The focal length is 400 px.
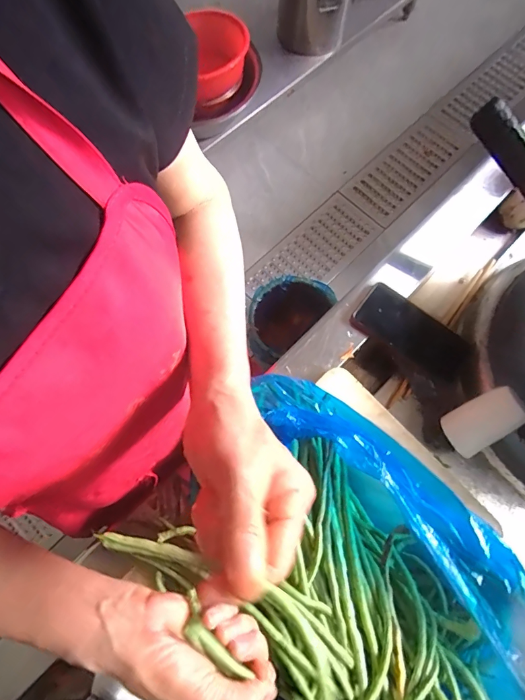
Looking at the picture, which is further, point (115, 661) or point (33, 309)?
point (115, 661)

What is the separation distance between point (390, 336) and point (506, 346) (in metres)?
0.15

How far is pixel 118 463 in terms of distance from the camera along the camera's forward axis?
35.9 cm

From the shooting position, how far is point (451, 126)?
1617mm

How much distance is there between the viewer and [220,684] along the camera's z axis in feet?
0.95

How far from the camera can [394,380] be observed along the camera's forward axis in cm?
58.9

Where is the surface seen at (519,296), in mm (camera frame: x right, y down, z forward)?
(342, -71, 536)

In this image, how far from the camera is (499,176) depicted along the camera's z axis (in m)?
0.61

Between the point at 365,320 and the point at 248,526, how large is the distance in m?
0.41

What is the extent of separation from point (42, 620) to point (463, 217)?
0.88 m

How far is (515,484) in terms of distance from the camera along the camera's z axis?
540 millimetres

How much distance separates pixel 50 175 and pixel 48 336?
0.250ft

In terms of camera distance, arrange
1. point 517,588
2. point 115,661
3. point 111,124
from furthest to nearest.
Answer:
point 517,588
point 115,661
point 111,124

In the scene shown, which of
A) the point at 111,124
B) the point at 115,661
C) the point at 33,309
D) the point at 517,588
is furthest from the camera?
the point at 517,588

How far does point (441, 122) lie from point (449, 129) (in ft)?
0.15

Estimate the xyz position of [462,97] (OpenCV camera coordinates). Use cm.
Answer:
(82.0, -103.2, 165.5)

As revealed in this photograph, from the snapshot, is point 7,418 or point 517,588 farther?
point 517,588

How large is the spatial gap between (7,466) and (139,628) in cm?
17.3

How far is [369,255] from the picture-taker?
4.913ft

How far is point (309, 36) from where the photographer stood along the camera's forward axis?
150.4 cm

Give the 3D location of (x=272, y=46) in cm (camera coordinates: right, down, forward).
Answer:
(4.3, -124.9, 166.4)

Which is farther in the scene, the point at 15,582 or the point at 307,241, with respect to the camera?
the point at 307,241

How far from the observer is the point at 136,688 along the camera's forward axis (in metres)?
0.28
